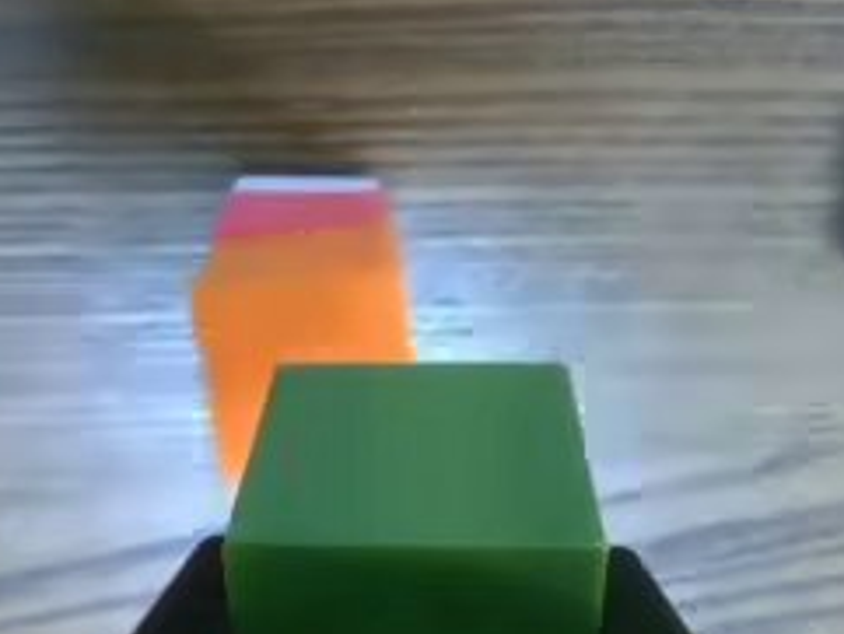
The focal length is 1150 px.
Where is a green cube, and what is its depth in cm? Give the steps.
Location: (411, 551)
Edge pixels: (229, 593), (600, 593)
Size in the image = 600 - 229 = 371 px
True size ~ 2.7 cm
Depth = focal length * true size / size in the image = 1150 * 2.7 / 371 = 8.4 cm
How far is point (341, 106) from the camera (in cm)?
21.2
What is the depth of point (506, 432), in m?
0.095
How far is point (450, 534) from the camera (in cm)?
8.3
